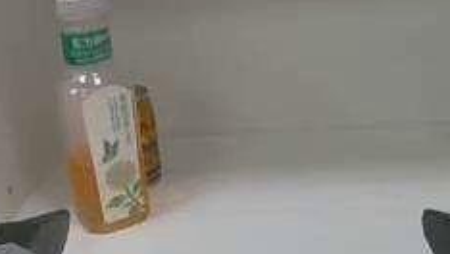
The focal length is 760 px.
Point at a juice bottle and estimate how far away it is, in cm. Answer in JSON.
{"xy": [97, 106], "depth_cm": 61.9}
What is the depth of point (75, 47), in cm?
62.0
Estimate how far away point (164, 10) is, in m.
0.823
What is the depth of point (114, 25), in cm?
83.6
